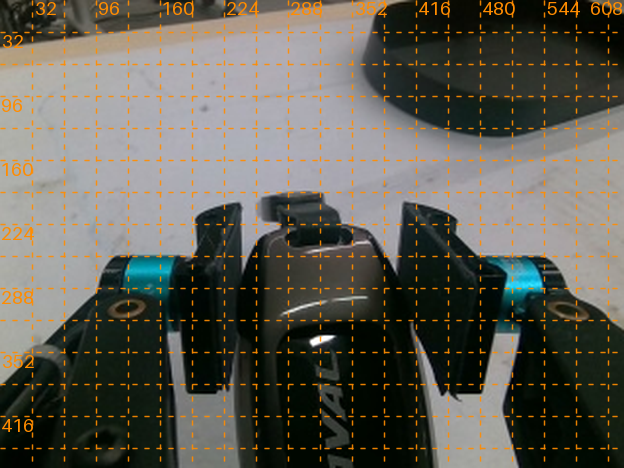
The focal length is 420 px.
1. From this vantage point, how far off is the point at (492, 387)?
Approximately 17.7 cm.
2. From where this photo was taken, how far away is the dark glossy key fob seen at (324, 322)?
Somewhere near 9.0 cm.
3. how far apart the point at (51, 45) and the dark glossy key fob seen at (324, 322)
Around 33.1 cm, point to point.
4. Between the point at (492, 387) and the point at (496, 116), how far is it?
About 18.6 cm.
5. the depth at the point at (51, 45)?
It's 30.2 cm away.
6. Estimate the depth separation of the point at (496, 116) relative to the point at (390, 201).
Around 4.6 cm, I think.
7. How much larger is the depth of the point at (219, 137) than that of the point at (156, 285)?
Roughly 18.1 cm.
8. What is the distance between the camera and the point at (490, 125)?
Looks like 29.4 cm.
